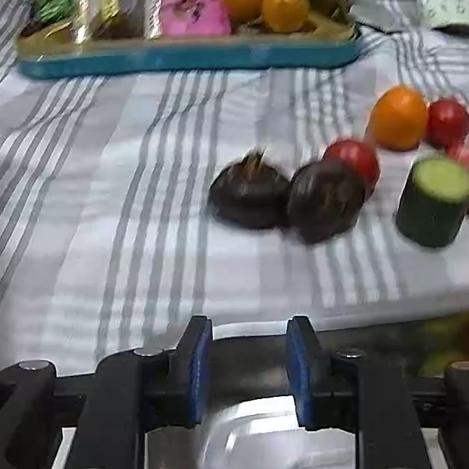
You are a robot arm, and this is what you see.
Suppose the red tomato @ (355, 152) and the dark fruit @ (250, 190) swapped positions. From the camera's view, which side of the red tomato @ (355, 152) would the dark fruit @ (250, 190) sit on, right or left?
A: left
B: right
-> B: right
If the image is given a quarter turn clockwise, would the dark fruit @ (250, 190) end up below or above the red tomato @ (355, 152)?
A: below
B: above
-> B: above
